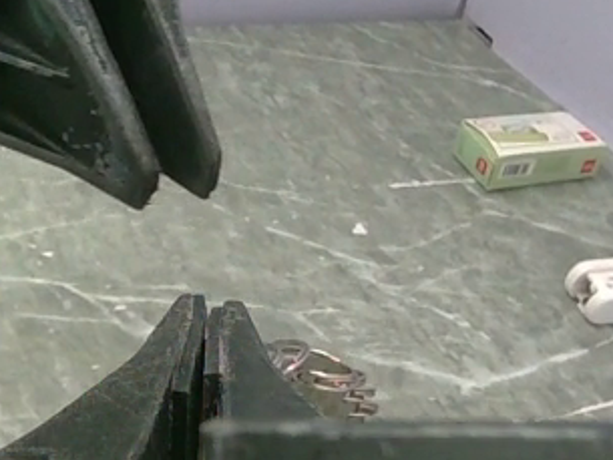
Give me the depth of the point at column 133, row 314. Answer in inches.
Answer:
19.0 inches
Looking at this photo, what's the depth of the point at column 356, row 384 (inches)?
Answer:
18.4 inches
How far is the point at column 197, row 11 from me, looking through this camera (inches)?
Answer:
31.9 inches
How far apart, point to point, are the point at column 439, row 123 and the point at column 356, row 384 (inches)?
Answer:
12.9 inches
how far away is the point at column 439, row 123 from the camera in this shot
Answer in inches.
Answer:
28.4 inches
Camera-to-point at column 161, row 244 range (inches)?
Answer:
21.1 inches
How far away does the point at column 195, row 344 sit from the point where this was shot (inches)?
Answer:
4.5 inches
